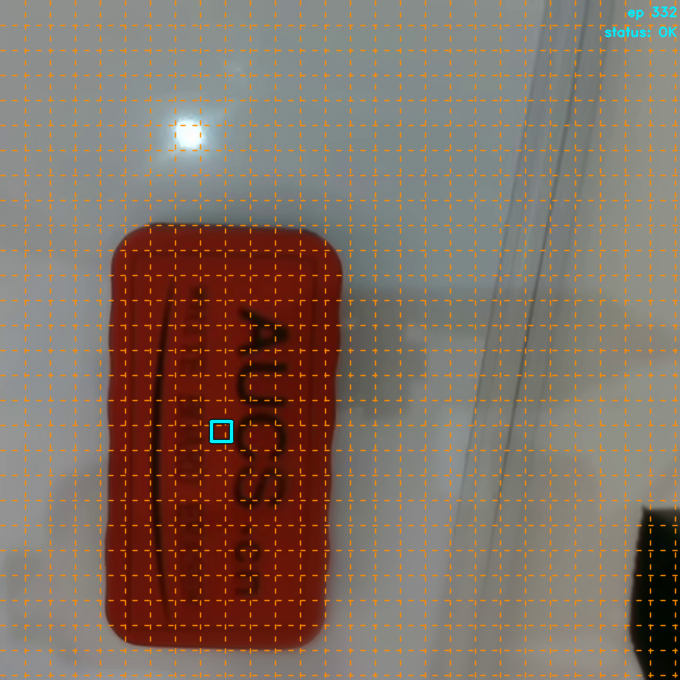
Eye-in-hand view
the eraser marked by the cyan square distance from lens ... 22.1 centimetres
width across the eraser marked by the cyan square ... 5.7 centimetres
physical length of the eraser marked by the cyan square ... 11.0 centimetres
